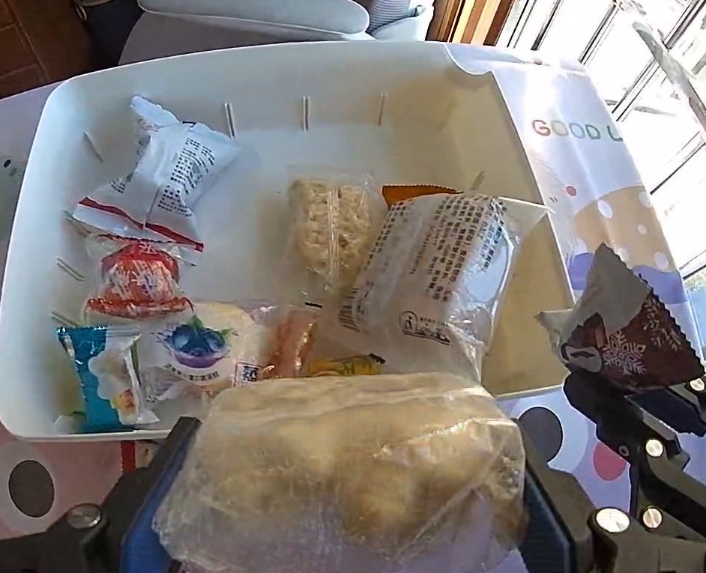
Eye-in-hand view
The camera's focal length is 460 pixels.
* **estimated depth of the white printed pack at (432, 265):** 9 inches.
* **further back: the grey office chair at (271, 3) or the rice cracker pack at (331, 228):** The grey office chair.
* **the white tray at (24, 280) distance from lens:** 9 inches.
